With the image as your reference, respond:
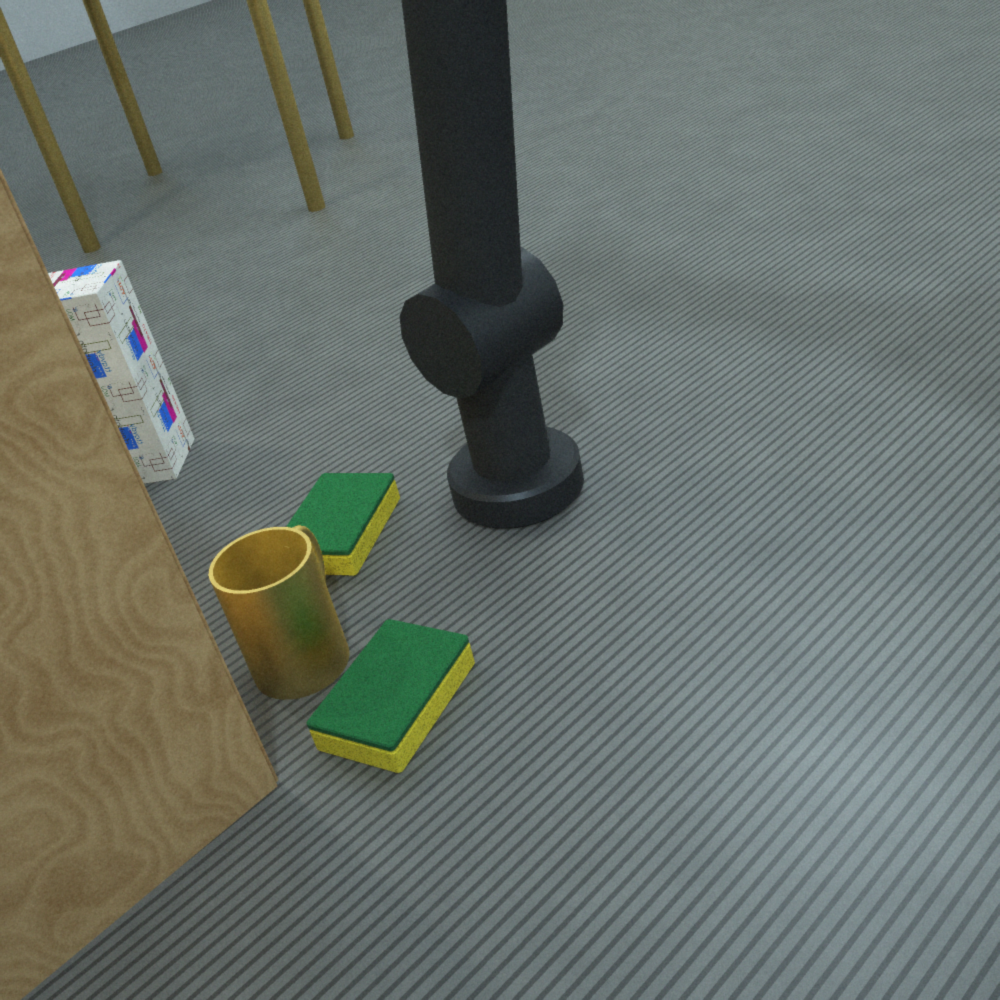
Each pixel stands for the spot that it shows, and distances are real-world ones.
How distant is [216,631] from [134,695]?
25.4 centimetres

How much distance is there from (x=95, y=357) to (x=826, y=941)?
798 millimetres

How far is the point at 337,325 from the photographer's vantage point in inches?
52.21

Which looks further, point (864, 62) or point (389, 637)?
point (864, 62)

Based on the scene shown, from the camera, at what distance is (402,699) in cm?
73.1

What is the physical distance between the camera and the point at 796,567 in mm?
808

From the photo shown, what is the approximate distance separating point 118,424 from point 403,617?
39.9 centimetres

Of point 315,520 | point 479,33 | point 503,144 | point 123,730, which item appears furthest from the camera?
point 315,520

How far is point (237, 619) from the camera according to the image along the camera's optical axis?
29.72 inches

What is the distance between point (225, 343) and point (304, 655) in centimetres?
67.9

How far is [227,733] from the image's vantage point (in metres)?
0.681

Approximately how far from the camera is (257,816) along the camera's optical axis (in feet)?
2.321

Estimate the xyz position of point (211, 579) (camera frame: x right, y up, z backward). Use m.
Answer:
(-0.202, -0.056, -0.756)

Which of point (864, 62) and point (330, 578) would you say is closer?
point (330, 578)

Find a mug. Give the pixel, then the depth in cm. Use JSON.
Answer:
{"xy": [282, 613], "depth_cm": 74.9}

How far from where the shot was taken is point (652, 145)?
1.658 metres

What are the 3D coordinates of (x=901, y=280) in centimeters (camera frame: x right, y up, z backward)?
(42.8, 23.4, -114.8)

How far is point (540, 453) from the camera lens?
91.2 cm
